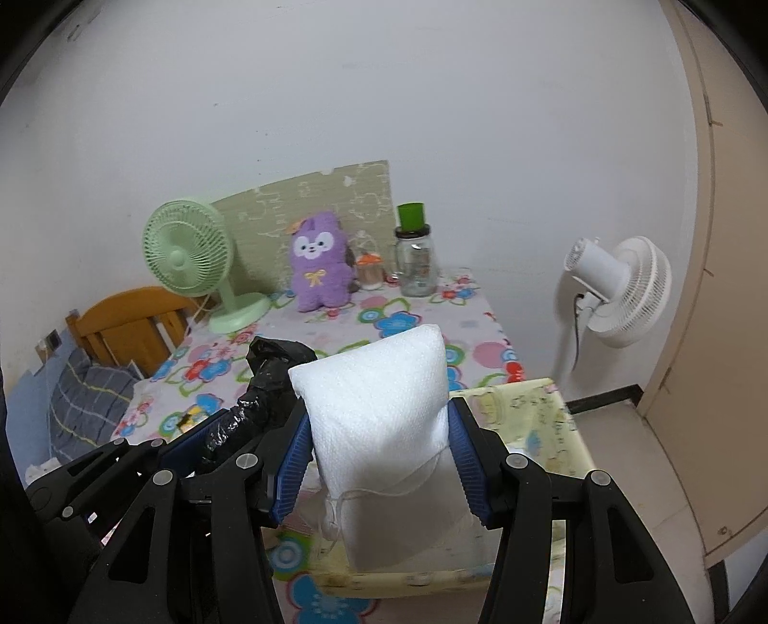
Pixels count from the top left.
Suppose the white fan and the plush swapped positions. From the camera's view, which side of the white fan would the plush sit on, right or left? -> right
If the arm carries something sideways from the plush to the white fan, which direction does it move across the picture, left or right? -> right
If a printed copy of the photo were rotated by 180 degrees once, where would the black plastic bag at pixel 268,402 be, right or left? -> right
Turning the camera which way, left or right, would fail to move the black plastic bag at pixel 268,402 toward the centre of the frame? -> right
